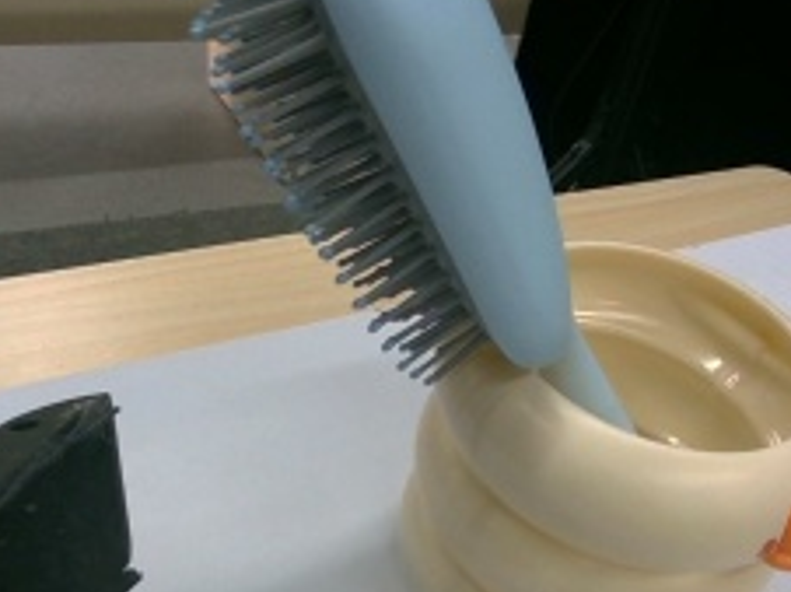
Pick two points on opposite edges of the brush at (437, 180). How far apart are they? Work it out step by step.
Real span ~ 4.2 cm
Endpoints: (307, 230), (536, 143)
Span in the image = sqrt((536 - 307)**2 + (230 - 143)**2) = 245 px
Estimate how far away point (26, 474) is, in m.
0.07
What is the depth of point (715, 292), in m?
0.21
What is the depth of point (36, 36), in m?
1.35
